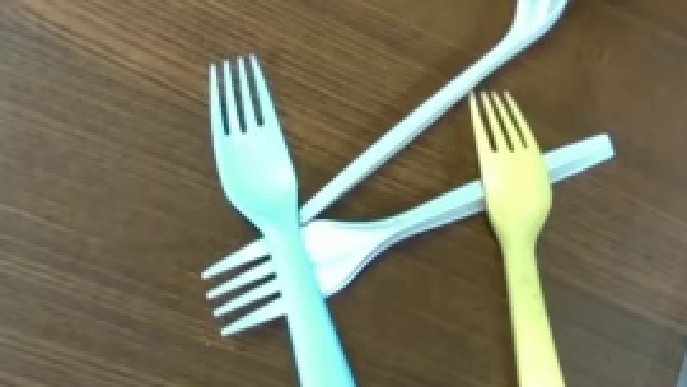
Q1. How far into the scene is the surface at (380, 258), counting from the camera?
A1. 0.285 metres.

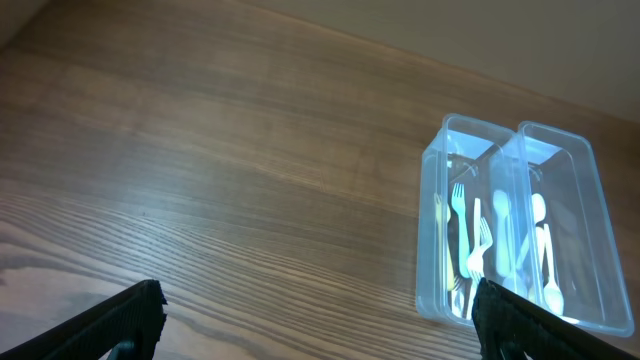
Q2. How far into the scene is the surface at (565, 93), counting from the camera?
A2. 0.722 metres.

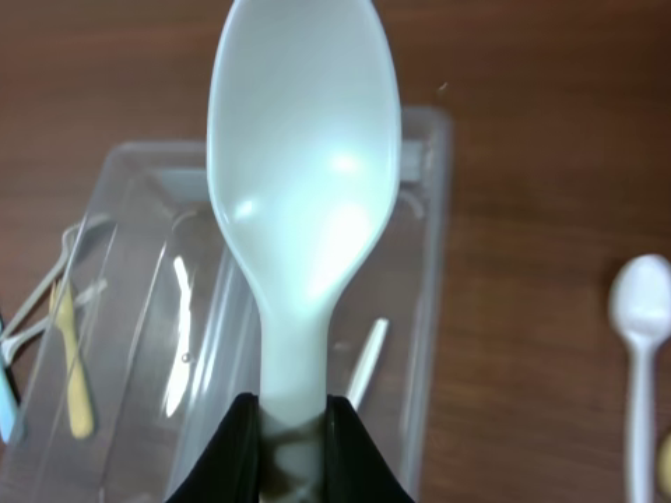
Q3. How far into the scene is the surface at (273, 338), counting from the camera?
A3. 0.092 metres.

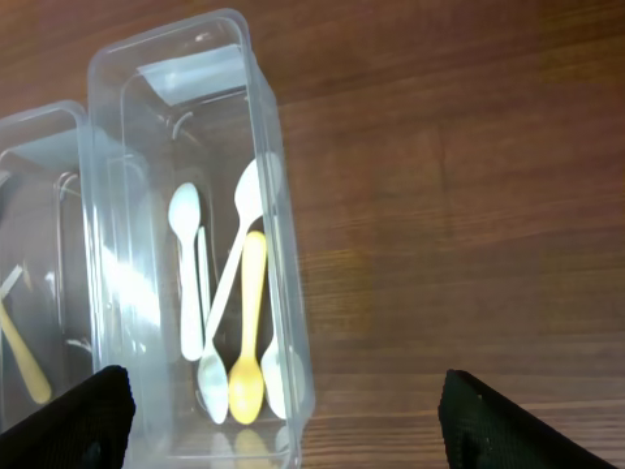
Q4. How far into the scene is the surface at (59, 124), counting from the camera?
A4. 0.333 metres.

